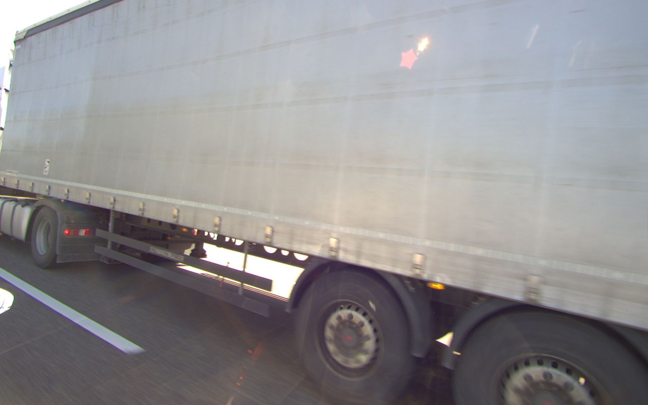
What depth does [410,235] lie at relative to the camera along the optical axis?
2.17 meters

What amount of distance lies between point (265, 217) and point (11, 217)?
6.20 m

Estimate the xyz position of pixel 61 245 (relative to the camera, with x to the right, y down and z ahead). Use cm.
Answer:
(-398, 49, 503)

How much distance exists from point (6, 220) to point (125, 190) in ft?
13.7

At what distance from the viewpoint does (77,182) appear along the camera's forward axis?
15.8 feet

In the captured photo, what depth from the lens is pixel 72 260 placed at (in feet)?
16.3

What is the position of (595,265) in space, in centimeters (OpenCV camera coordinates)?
(137, 26, 169)

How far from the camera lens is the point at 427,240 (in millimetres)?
2120

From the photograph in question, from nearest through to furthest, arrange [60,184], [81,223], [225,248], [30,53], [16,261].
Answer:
1. [225,248]
2. [81,223]
3. [60,184]
4. [16,261]
5. [30,53]

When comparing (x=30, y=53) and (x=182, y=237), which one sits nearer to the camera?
(x=182, y=237)

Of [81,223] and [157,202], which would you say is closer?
[157,202]

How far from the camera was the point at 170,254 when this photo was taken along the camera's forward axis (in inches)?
188

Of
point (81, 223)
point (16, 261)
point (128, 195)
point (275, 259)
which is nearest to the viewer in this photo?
point (275, 259)

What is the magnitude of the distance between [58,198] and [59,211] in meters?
0.98

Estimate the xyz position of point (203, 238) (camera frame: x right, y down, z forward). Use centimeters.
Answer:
(-154, 32, 420)

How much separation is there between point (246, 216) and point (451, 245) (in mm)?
1788

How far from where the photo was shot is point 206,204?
10.8 feet

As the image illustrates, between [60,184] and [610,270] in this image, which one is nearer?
[610,270]

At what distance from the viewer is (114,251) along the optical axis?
467 cm

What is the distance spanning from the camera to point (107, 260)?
456 centimetres

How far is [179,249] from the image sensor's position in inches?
211

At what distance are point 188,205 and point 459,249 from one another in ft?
8.84

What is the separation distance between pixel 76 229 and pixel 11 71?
443cm
